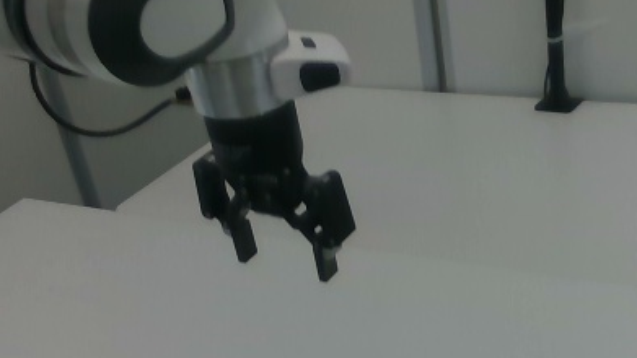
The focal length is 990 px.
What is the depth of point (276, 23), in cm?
76.4
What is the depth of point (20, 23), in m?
0.702
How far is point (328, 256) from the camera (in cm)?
86.5
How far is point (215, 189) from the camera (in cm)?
89.2
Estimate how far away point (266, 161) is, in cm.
80.8
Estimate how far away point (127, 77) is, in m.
0.679
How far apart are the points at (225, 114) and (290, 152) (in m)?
0.067
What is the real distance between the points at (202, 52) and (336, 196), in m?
0.177
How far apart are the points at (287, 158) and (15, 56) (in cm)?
21.8
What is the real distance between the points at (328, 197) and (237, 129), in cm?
9.3
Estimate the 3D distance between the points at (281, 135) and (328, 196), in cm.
6.2
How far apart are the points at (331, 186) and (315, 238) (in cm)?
5.2
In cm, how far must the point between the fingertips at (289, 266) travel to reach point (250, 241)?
4.7
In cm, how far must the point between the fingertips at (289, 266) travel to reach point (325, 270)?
5.1
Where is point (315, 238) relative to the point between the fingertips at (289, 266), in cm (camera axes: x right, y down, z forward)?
3.0, -2.1, -5.9
